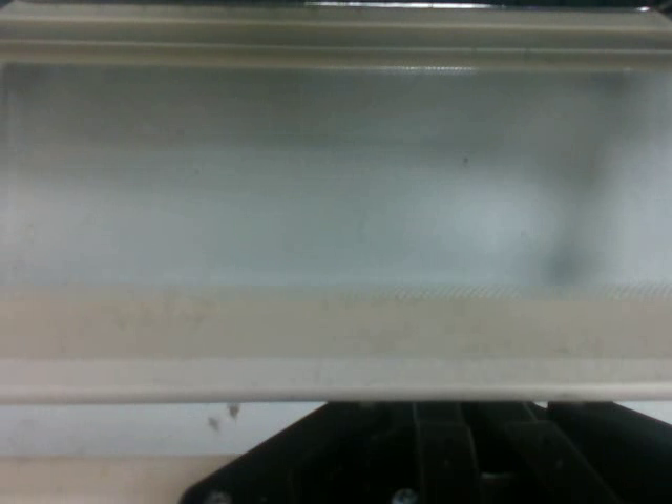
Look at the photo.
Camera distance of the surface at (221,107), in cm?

38.2 cm

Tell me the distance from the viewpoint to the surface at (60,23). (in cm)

31.8 cm

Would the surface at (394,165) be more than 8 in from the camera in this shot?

yes

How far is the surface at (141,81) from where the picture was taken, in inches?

15.1 in

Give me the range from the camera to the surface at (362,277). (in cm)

35.9 cm

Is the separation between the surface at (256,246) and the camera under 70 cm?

yes

